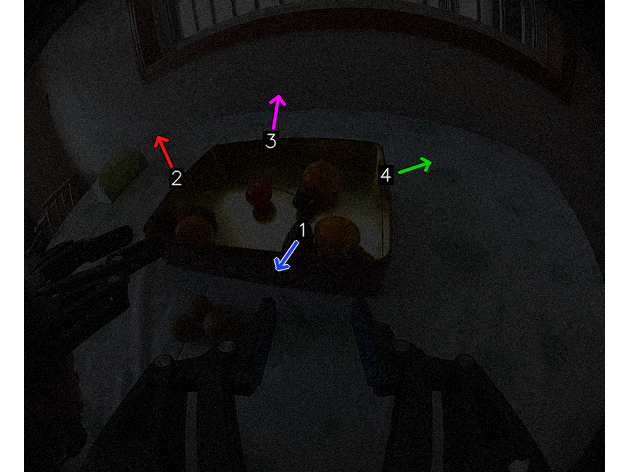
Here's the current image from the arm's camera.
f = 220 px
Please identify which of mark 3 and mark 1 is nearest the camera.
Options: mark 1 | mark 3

mark 1

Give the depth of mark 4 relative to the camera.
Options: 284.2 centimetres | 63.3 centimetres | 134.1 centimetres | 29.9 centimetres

29.9 centimetres

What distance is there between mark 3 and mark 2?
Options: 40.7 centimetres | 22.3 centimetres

40.7 centimetres

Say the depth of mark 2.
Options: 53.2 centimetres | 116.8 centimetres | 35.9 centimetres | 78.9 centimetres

53.2 centimetres

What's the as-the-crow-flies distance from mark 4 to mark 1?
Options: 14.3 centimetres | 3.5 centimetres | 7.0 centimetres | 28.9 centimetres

28.9 centimetres

